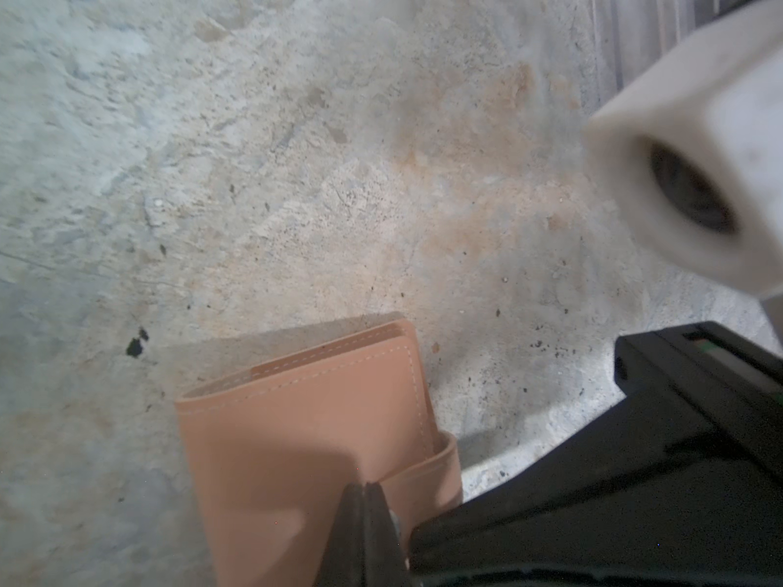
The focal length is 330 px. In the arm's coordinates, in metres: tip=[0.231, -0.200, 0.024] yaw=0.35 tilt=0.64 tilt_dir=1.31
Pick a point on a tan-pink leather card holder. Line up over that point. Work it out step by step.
Tan-pink leather card holder: pixel (319, 420)
Where the gripper would land: (339, 475)
Error right in the picture ≈ -0.010 m
Error up in the picture ≈ 0.021 m
Picture right, in the arm's axes = (cos(yaw), sin(yaw)) = (cos(0.35), sin(0.35)) = (0.939, 0.343)
Picture up, in the arm's axes = (-sin(yaw), cos(yaw)) = (-0.343, 0.939)
Move = error right · picture right + error up · picture up = -0.010 · (0.939, 0.343) + 0.021 · (-0.343, 0.939) = (-0.017, 0.016) m
Target = tip + move = (0.231, -0.200) + (-0.017, 0.016) = (0.214, -0.184) m
Distance to move = √((-0.017)² + 0.016²) = 0.023 m
Lined up before moving (within 0.02 m)? 0.023 ≥ 0.02, so no
